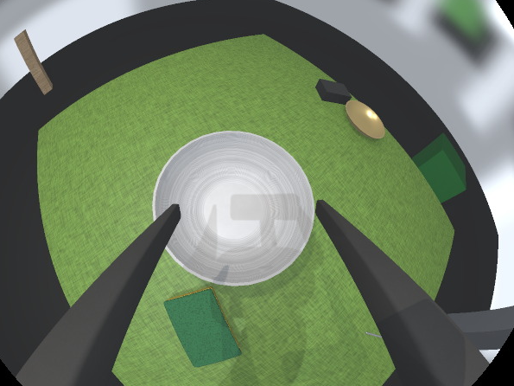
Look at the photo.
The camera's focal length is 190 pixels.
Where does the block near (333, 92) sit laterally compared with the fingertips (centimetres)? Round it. 19 cm to the right
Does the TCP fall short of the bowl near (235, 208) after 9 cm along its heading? Yes
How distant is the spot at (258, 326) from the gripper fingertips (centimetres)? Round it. 18 cm
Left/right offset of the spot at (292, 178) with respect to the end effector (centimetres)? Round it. 6 cm to the right
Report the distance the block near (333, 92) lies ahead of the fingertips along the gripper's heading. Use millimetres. 296 mm
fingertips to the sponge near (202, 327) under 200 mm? Yes
